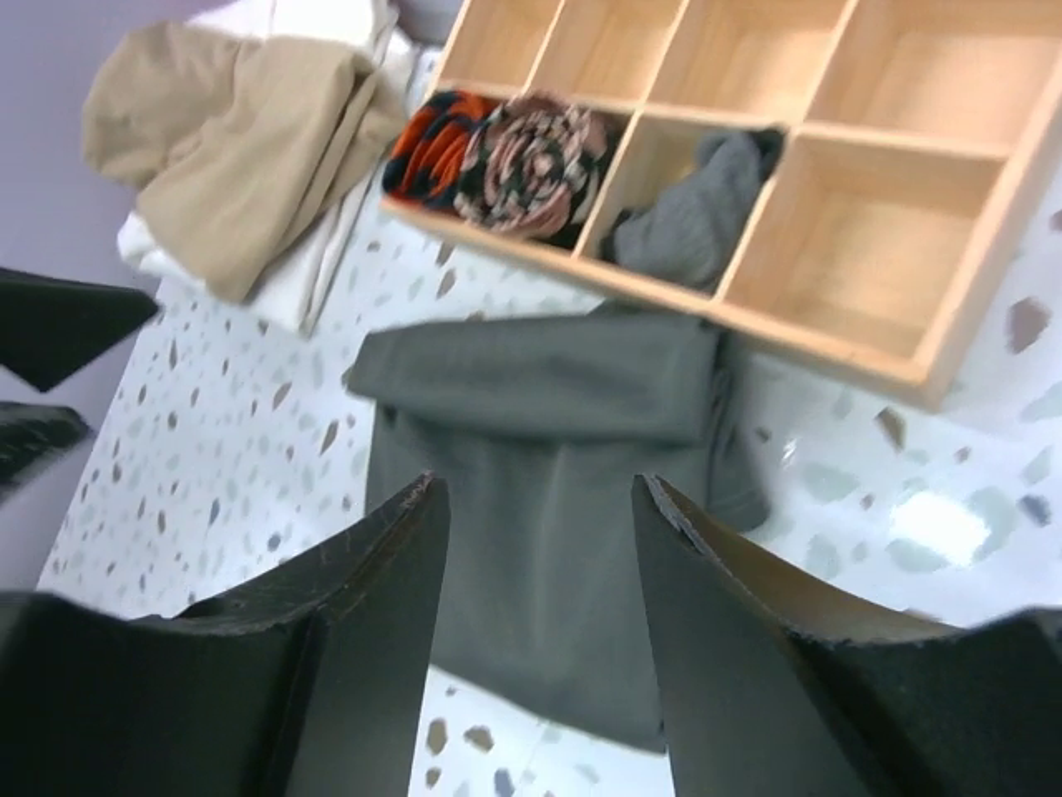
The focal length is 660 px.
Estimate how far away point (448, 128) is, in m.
0.35
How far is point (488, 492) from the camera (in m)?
0.33
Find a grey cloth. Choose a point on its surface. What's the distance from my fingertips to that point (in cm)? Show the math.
Where the fingertips would meet: at (538, 487), depth ≈ 14.9 cm
Grey cloth: at (536, 414), depth ≈ 29.5 cm
Forward = object depth − fingertip depth = 29.5 − 14.9 = 14.6 cm
Right of the fingertips ≈ -0.2 cm
Down from the fingertips ≈ -1.5 cm
Distance = √(forward² + right² + down²) = √(14.6² + (-0.2)² + (-1.5)²) = 14.7 cm
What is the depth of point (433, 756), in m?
0.36
